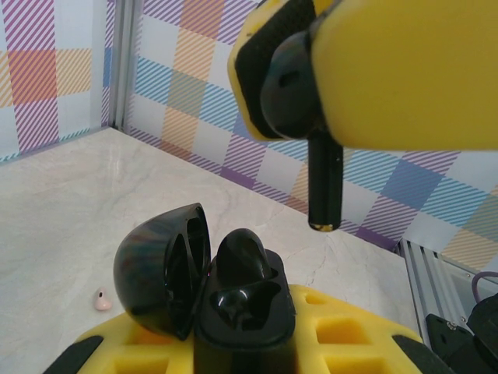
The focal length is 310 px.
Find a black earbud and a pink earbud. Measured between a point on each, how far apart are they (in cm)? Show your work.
Black earbud: pixel (325, 184), depth ≈ 5.1 cm
Pink earbud: pixel (101, 300), depth ≈ 34.0 cm
Gap in the image plane ≈ 21.5 cm
Depth gap = 34.0 - 5.1 = 28.9 cm
Distance = sqrt(gap in the image plane^2 + depth gap^2) = sqrt(21.5^2 + 28.9^2) = 36.0 cm
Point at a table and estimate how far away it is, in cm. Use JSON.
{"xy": [62, 203], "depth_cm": 46.5}
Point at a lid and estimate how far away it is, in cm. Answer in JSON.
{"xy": [159, 262], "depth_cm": 5.4}
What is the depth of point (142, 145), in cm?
68.9
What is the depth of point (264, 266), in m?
0.07
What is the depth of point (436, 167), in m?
0.60
